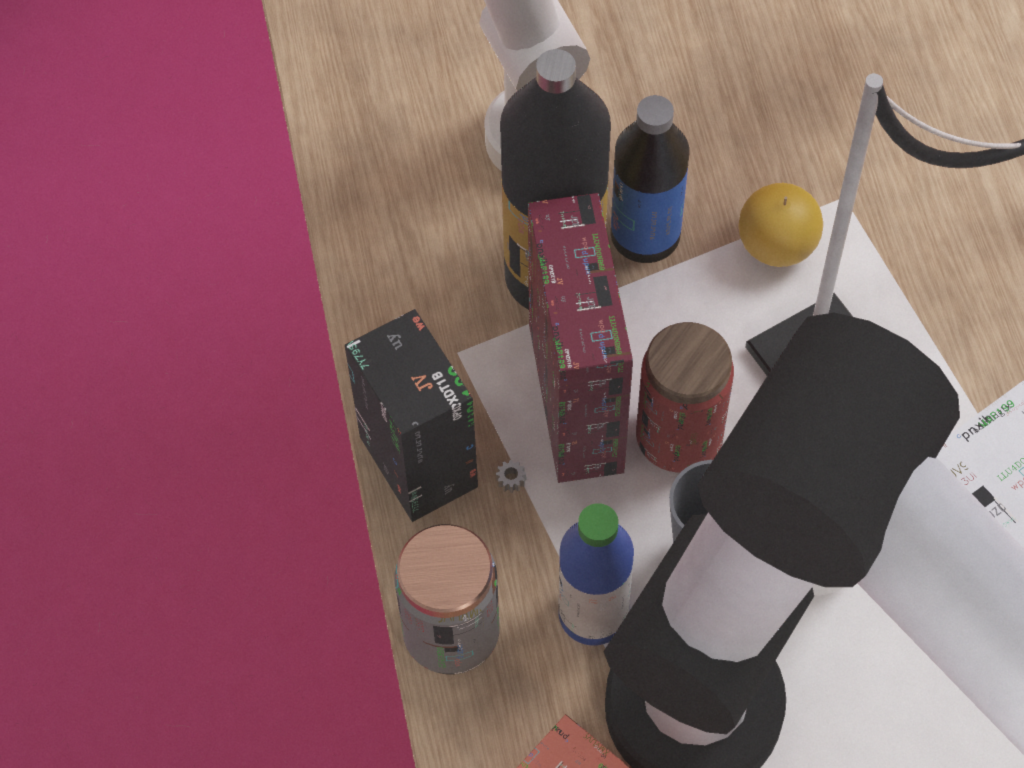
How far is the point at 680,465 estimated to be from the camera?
1.826 metres

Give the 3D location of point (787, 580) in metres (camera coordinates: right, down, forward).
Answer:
(0.171, 0.122, 1.355)

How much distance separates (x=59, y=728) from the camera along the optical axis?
8.787ft

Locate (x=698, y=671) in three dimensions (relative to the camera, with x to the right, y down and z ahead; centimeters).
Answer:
(12.9, 19.9, 151.2)

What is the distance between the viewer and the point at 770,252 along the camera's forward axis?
1.893m

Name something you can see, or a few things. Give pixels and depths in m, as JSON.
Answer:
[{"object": "box", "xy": [413, 414], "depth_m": 1.687}, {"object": "jar", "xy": [448, 599], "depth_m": 1.650}]

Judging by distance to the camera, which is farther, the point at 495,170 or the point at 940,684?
the point at 495,170

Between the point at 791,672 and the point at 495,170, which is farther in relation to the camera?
the point at 495,170

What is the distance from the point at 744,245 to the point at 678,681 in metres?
0.511

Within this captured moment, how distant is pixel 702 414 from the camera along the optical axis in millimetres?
1745

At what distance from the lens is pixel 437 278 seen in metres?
1.936

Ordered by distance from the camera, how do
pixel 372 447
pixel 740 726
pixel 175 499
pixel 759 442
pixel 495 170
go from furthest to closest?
pixel 175 499
pixel 495 170
pixel 372 447
pixel 740 726
pixel 759 442

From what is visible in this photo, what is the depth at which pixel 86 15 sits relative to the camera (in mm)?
3180

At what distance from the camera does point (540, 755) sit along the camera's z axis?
5.347 ft

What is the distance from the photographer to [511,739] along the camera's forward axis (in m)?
1.739

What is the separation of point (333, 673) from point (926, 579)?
156.4 centimetres

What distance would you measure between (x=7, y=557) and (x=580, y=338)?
133.5cm

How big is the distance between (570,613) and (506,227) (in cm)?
33.5
